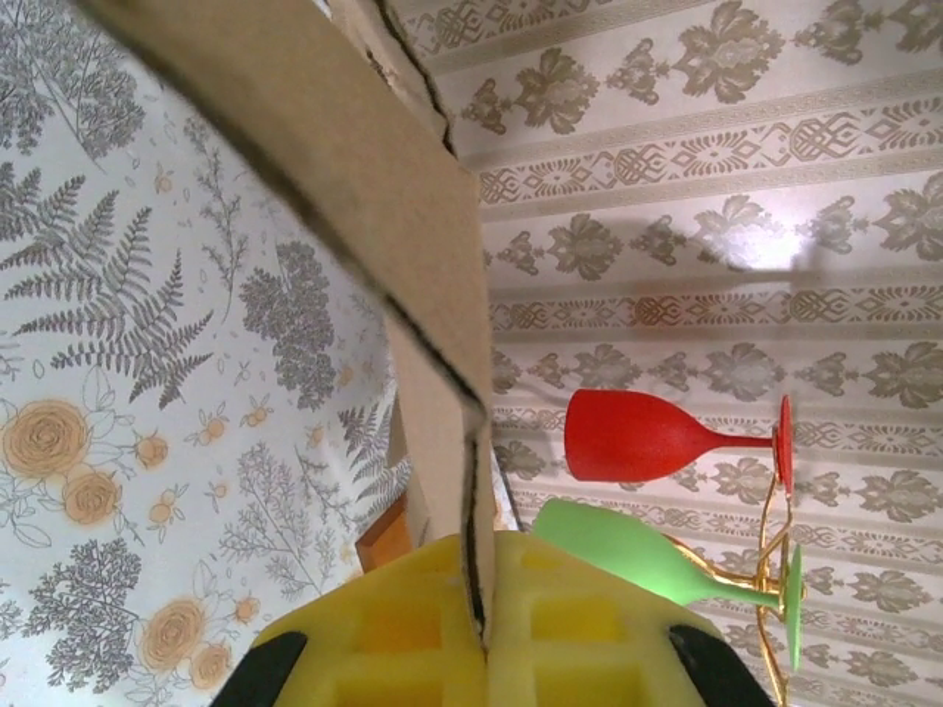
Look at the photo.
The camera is 334 millimeters above the tabletop.
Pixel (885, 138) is 393 millimeters above the tabletop.
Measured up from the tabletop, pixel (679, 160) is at 251 millimeters.
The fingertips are 291 millimeters off the tabletop.
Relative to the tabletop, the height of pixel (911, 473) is 434 millimeters.
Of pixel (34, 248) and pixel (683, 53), pixel (683, 53) is higher.
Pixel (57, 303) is 0 millimeters above the tabletop.
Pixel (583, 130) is 176 millimeters above the tabletop.
